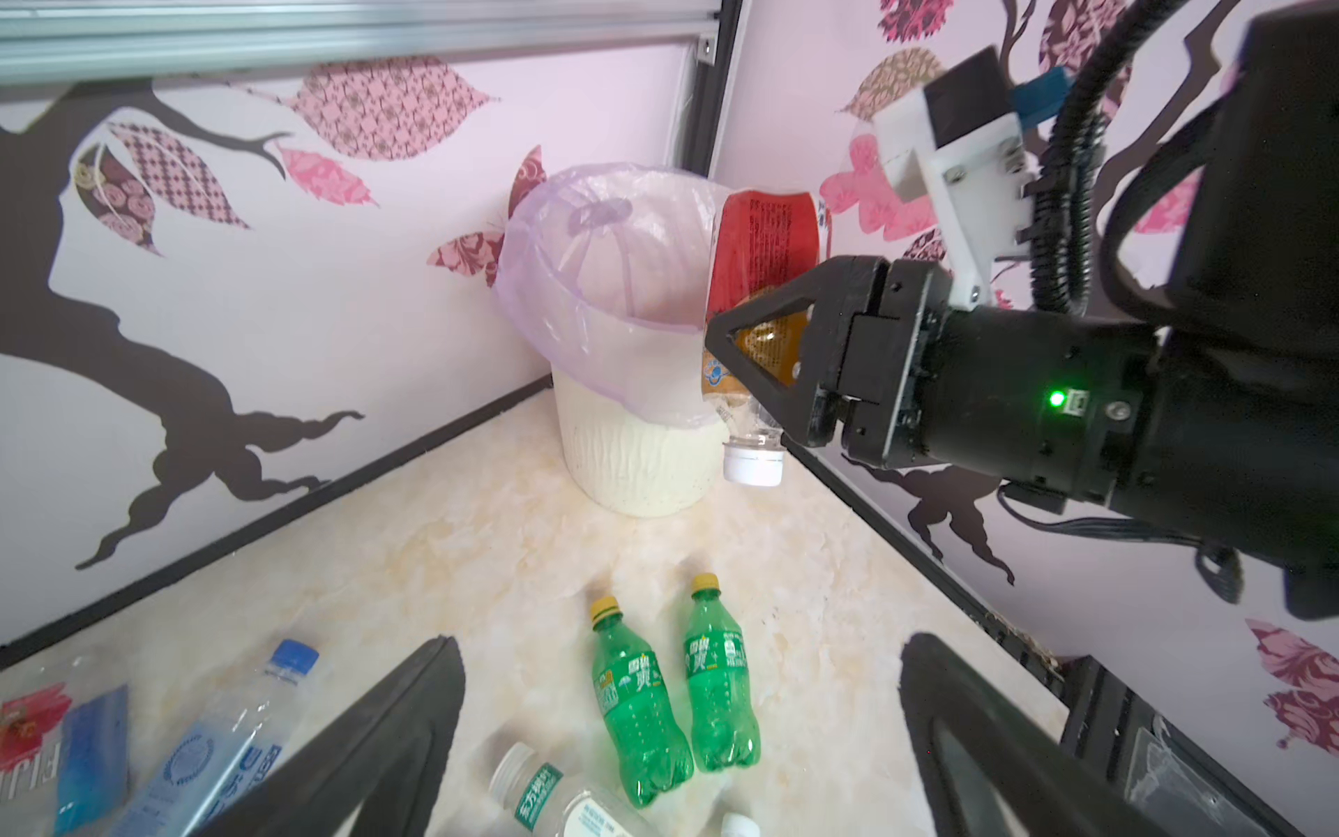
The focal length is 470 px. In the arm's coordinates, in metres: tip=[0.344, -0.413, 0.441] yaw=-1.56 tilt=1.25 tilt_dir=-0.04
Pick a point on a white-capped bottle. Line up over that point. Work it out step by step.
White-capped bottle: at (555, 803)
Going straight down, the gripper lands: below the image
Offset right in the image ~ -0.040 m
Offset up in the image ~ 0.017 m
Image right, in the arm's axes = (cos(yaw), sin(yaw)) = (cos(-1.56), sin(-1.56)) = (0.011, -1.000)
Image up, in the arm's axes = (-sin(yaw), cos(yaw)) = (1.000, 0.011)
Move = offset right * image right + offset up * image up = -0.040 * (0.011, -1.000) + 0.017 * (1.000, 0.011) = (0.017, 0.040) m
Goal = tip + move = (0.344, -0.413) + (0.017, 0.040) = (0.361, -0.373) m
Distance to move = sqrt(0.017**2 + 0.040**2) = 0.043 m
Lined up before the move (within 0.02 m)? 0.043 >= 0.02, so no
